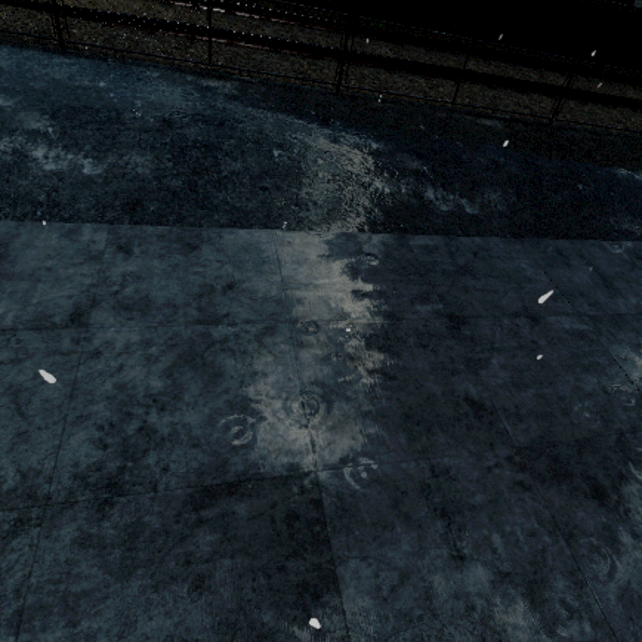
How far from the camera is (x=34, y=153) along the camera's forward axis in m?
5.48

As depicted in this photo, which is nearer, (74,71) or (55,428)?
(55,428)

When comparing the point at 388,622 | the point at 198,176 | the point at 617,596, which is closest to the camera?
the point at 388,622

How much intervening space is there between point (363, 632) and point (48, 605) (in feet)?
4.65

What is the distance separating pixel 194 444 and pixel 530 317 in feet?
9.99

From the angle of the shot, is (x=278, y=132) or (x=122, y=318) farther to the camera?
(x=278, y=132)

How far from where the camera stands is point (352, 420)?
122 inches

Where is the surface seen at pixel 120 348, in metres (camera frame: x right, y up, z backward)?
(-1.32, -0.18, -3.28)

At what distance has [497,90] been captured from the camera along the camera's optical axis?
30.0 ft

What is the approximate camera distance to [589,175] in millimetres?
7357

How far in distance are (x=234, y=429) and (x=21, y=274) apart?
2.06 m

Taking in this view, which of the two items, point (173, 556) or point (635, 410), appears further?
point (635, 410)

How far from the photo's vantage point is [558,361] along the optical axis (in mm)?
3792

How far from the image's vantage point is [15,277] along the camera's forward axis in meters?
3.61

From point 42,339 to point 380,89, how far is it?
282 inches

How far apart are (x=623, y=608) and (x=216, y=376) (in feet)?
8.94

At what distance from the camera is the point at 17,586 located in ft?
7.35

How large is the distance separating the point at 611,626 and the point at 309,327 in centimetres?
258

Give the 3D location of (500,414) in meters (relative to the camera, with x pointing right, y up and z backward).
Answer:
(1.30, -0.67, -3.31)

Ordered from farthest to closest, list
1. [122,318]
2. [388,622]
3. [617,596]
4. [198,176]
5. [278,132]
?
[278,132], [198,176], [122,318], [617,596], [388,622]

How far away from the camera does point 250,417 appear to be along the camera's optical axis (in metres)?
3.02

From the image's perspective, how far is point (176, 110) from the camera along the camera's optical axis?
21.4 feet

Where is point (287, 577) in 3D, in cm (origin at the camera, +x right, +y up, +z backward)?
(-16, -127, -239)
